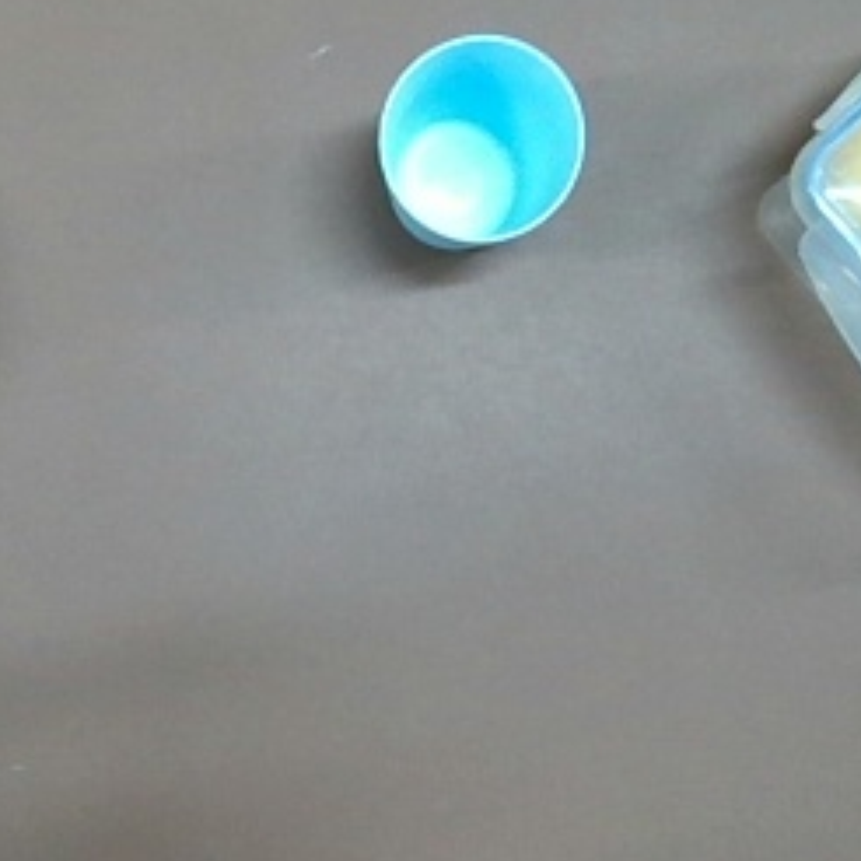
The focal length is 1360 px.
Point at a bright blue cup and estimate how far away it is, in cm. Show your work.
Location: (481, 134)
Edges: (481, 36), (481, 246)
Size in the image = 246 - 36 = 210 px
Actual size ≈ 8.5 cm
Depth = focal length · actual size / size in the image = 1360 · 8.5 / 210 = 55.0 cm
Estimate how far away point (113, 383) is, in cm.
58.9
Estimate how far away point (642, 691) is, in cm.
59.9
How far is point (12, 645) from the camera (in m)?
0.599
